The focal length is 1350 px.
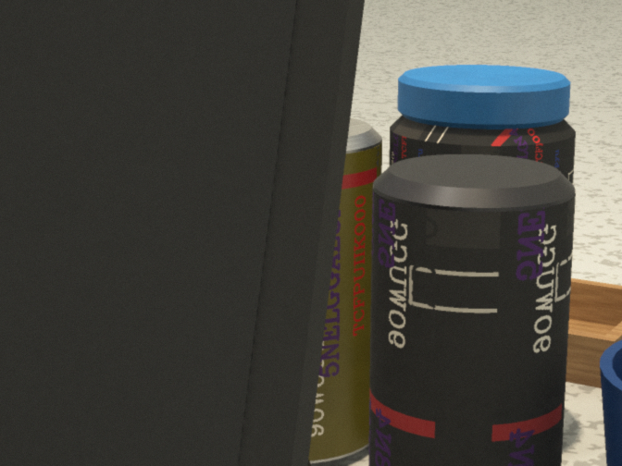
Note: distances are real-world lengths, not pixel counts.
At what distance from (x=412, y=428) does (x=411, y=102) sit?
0.16 meters

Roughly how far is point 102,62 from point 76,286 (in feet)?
0.13

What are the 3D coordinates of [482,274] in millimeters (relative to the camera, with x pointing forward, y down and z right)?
(335, 10, 43)

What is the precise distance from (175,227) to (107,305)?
0.058ft

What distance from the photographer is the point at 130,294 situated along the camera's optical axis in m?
0.23

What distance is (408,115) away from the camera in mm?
481

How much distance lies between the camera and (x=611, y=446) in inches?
12.91

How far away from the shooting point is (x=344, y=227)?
47.4 cm

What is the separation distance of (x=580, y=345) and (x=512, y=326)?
0.25 metres

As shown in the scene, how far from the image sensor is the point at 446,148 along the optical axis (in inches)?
18.39

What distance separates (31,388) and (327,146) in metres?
0.07

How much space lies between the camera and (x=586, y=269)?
2.483 ft

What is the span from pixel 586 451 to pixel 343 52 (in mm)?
325

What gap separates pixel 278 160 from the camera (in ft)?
0.73

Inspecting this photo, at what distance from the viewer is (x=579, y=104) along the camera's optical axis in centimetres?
134.7

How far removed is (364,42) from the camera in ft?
6.20

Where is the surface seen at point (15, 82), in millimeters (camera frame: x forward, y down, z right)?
(241, -27, -52)

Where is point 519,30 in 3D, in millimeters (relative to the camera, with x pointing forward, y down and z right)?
(2051, -307, 317)
